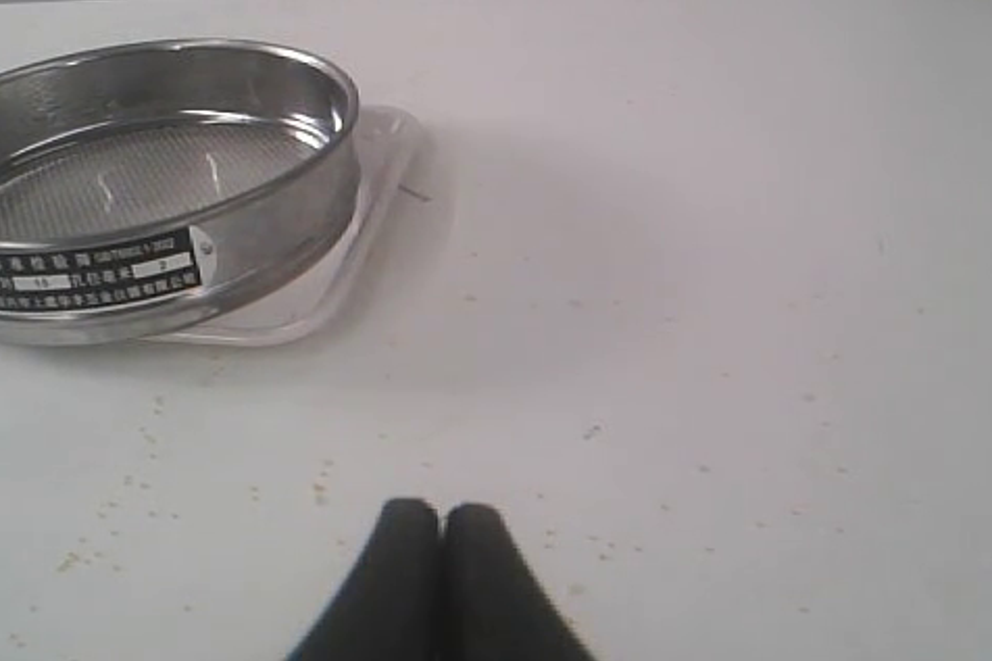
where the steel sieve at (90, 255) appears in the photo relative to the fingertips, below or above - Above
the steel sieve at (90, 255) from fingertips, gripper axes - Left 12.2 cm, down 4.1 cm and forward 25.2 cm
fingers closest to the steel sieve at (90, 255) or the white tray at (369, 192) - The steel sieve
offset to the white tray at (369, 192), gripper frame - Left 2.8 cm, down 4.7 cm and forward 36.4 cm
